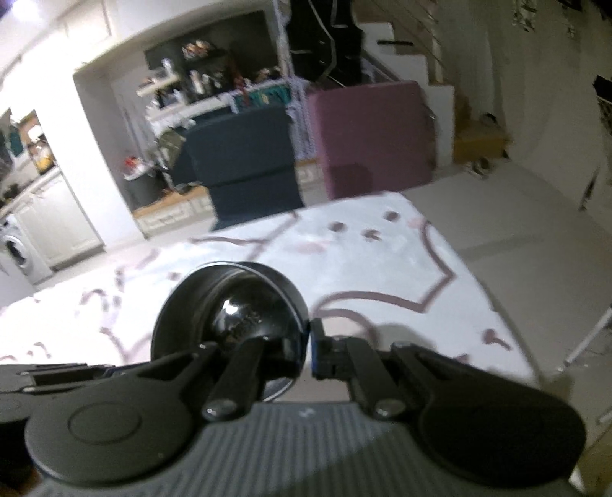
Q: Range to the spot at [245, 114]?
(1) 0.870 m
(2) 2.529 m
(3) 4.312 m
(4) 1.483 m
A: 1
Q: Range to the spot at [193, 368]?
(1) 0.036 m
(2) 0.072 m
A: 2
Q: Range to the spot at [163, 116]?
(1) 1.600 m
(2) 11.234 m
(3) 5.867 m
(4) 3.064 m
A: 1
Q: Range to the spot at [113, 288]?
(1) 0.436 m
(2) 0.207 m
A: 1
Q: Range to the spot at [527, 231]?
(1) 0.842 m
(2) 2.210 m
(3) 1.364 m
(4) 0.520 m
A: 3
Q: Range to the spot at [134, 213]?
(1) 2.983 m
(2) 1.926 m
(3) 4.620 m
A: 2
